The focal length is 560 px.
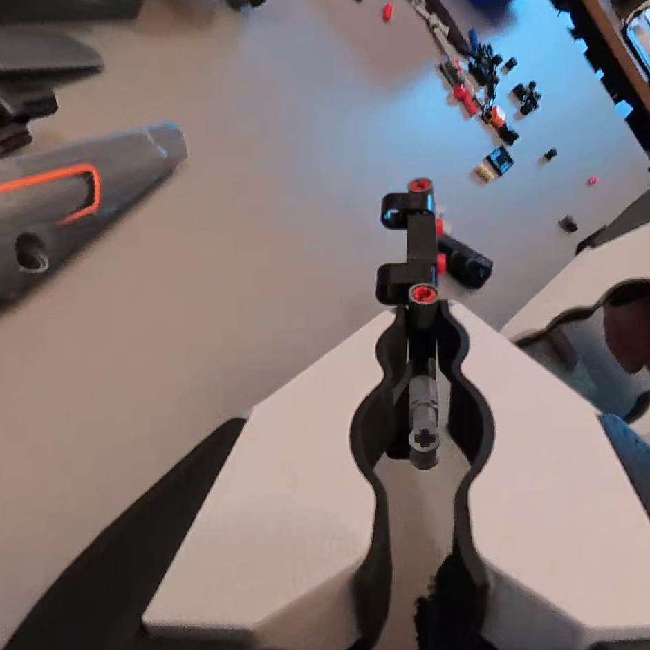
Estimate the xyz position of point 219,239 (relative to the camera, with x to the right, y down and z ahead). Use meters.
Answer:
(-0.031, -0.027, 0.194)

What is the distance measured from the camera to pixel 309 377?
4.17 inches

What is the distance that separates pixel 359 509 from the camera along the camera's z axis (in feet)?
0.249

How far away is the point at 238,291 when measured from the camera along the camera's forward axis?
0.188 meters

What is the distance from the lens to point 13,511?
12.6 centimetres

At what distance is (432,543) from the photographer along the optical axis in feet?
0.603

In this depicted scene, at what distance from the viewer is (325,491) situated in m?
0.080

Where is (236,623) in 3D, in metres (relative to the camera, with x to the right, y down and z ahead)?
(-0.009, 0.034, 0.064)

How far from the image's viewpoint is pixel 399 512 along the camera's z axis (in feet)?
0.598

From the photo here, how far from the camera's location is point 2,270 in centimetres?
13.6

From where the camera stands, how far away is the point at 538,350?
288mm

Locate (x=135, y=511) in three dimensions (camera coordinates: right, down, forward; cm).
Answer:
(-2.5, 2.6, 8.2)
